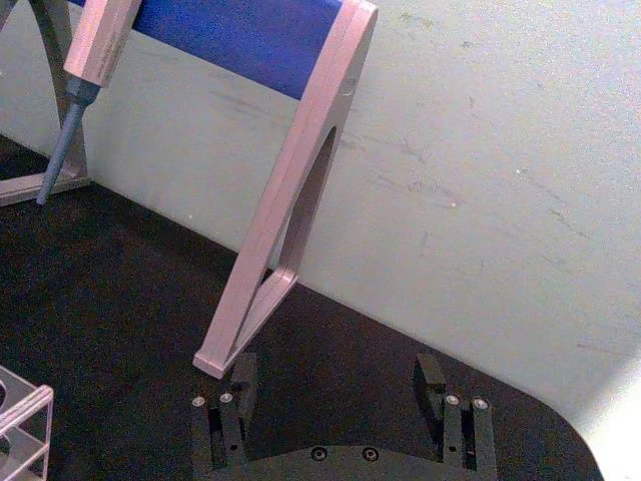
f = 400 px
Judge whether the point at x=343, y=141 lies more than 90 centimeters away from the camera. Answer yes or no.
No.
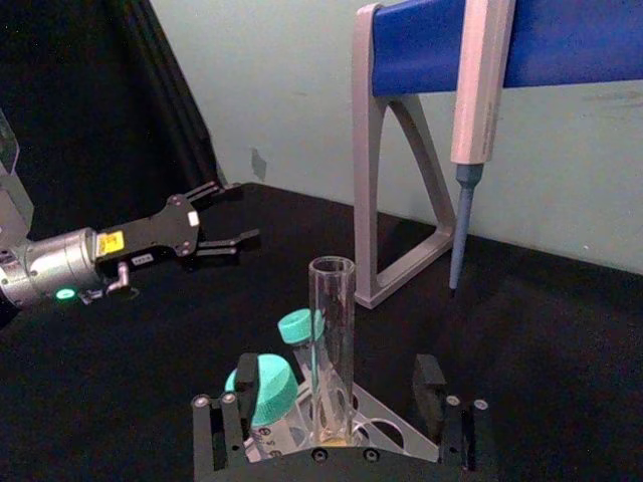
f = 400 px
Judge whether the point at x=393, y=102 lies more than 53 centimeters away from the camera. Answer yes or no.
No.
